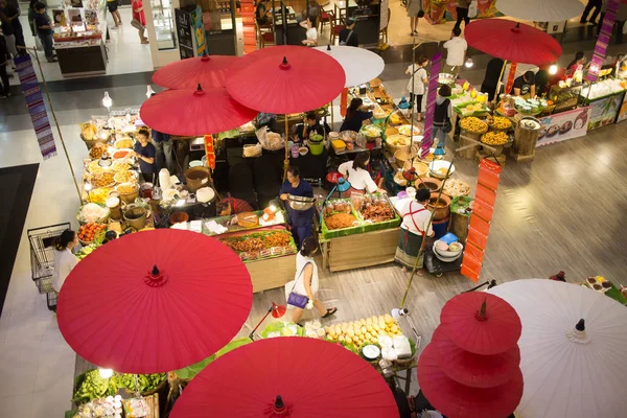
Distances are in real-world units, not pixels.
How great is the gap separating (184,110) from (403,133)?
4.59 m

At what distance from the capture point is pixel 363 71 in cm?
796

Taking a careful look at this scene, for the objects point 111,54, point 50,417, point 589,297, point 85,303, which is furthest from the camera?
point 111,54

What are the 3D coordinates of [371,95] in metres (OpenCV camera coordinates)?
(1.14, -2.24, 10.84)

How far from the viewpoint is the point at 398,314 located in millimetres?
6297

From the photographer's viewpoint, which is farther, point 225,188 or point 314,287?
point 225,188

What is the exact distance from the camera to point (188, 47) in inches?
460

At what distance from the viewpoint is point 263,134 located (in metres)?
9.39

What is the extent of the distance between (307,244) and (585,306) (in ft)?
9.72

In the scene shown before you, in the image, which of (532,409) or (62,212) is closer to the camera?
(532,409)

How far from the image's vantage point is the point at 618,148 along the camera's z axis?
10.7m

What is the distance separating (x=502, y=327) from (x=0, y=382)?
19.2 feet

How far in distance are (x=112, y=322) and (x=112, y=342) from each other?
0.14 metres

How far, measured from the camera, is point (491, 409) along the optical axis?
388 centimetres

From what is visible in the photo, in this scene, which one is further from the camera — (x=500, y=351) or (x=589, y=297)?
(x=589, y=297)

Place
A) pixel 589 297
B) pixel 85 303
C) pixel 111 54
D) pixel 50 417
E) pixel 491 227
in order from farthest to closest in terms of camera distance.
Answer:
pixel 111 54
pixel 491 227
pixel 50 417
pixel 589 297
pixel 85 303

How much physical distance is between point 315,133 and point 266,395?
20.7ft

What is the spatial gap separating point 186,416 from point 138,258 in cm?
133

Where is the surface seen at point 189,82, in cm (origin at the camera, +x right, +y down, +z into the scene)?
(-163, -167, 723)

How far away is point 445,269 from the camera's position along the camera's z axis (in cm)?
779

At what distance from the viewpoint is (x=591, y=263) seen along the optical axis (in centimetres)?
812

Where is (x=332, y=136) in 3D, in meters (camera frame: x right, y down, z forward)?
(0.34, -1.26, 9.52)

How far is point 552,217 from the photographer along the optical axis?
8984 mm
